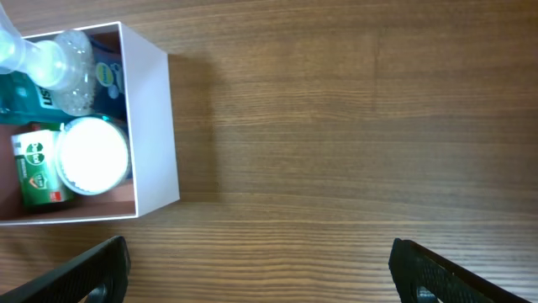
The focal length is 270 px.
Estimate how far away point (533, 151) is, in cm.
29.7
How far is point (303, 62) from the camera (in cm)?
32.9
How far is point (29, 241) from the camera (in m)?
0.385
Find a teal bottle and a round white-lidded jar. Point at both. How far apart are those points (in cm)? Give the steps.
Teal bottle: at (27, 102), depth ≈ 25.4 cm
Round white-lidded jar: at (92, 144), depth ≈ 27.9 cm
Gap across the image ≈ 6.0 cm
Depth gap = 27.9 - 25.4 = 2.5 cm
Distance = sqrt(gap across the image^2 + depth gap^2) = sqrt(6.0^2 + 2.5^2) = 6.5 cm
